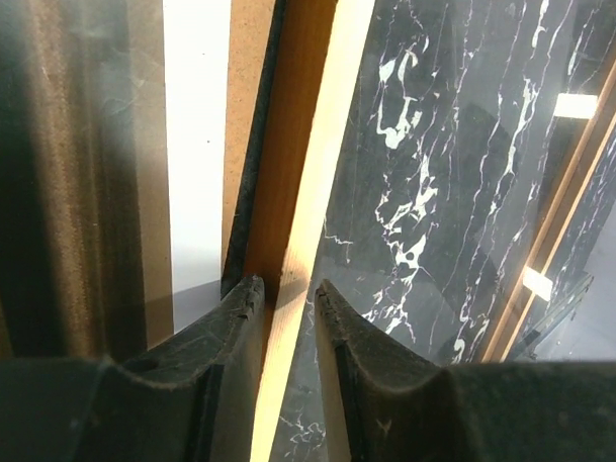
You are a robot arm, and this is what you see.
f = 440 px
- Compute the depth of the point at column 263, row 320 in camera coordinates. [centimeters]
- 15 cm
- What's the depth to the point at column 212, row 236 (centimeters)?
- 13 cm
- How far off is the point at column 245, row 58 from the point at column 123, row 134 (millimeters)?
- 38 mm
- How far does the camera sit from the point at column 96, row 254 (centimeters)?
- 11 cm
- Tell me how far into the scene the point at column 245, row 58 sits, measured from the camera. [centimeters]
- 12 cm
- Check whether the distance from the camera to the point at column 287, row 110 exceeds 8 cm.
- yes
